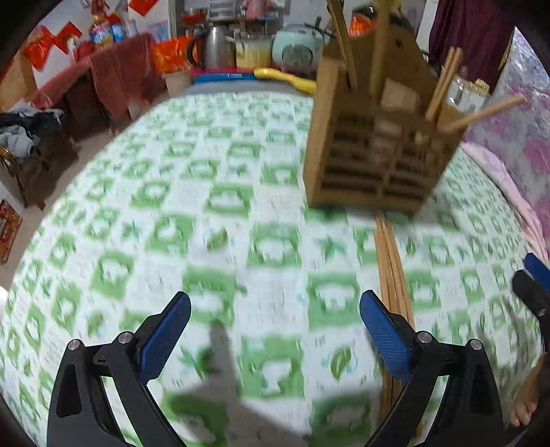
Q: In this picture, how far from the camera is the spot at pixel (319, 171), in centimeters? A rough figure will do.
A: 17 cm
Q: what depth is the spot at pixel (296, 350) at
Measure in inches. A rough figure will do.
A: 5 in
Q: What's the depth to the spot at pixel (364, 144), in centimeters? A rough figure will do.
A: 15 cm
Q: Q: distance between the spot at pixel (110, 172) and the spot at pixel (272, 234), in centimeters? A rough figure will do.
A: 25 cm
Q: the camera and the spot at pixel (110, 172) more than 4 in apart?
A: yep
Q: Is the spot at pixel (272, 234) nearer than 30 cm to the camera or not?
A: yep
